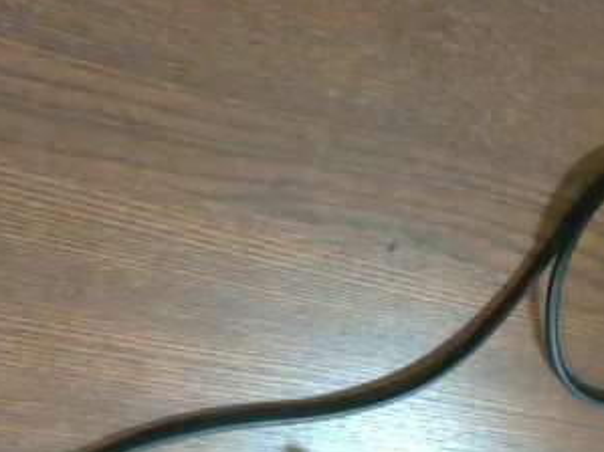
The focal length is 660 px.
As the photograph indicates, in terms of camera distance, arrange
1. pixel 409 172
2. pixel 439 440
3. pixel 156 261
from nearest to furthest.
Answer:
pixel 156 261, pixel 409 172, pixel 439 440

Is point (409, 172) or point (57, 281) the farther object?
point (409, 172)

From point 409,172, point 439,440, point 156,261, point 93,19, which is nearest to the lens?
point 93,19

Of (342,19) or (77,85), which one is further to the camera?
(342,19)

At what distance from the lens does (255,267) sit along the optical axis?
248 mm

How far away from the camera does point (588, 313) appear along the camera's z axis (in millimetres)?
307

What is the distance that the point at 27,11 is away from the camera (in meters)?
0.207

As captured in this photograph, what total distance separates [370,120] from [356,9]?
0.133ft

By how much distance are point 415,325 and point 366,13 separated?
12.7 centimetres

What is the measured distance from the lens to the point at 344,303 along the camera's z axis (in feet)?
0.863

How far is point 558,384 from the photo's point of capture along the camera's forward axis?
31.0 cm

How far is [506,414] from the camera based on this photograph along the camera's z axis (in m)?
0.302

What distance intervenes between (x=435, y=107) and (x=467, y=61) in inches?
0.89

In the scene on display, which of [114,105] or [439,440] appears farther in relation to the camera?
[439,440]

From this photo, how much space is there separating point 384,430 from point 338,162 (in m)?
0.120

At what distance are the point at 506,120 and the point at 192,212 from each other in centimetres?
13.4

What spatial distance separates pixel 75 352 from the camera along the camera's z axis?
23.2 cm

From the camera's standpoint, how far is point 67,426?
0.236 metres

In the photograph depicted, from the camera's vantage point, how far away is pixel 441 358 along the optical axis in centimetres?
28.4

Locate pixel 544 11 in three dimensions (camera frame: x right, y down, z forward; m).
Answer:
(0.099, -0.087, 0.267)

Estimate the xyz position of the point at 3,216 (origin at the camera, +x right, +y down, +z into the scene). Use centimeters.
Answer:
(-9.8, -0.3, 21.6)

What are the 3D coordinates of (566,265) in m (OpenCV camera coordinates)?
(0.119, 0.018, 0.291)

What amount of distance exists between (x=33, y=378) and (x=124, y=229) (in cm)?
6.2
